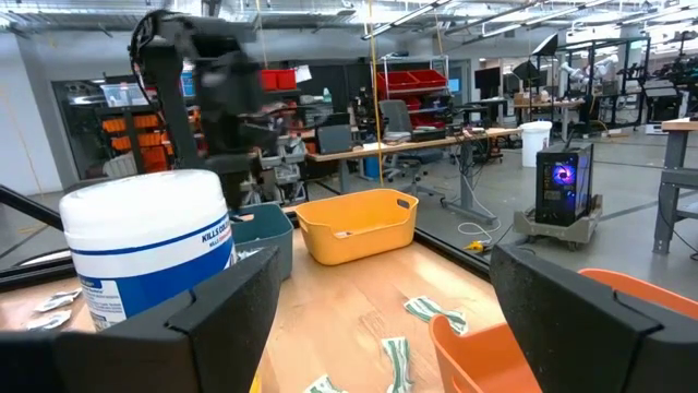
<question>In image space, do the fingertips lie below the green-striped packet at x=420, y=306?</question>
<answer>no</answer>
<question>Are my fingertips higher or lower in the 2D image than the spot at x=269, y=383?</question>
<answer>higher</answer>
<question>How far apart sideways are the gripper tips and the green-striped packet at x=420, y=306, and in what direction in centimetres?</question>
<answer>right: 7.6</answer>
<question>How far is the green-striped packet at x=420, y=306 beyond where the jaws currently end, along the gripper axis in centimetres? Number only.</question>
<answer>26.9</answer>
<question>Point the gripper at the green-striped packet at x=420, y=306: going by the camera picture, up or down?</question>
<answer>down</answer>
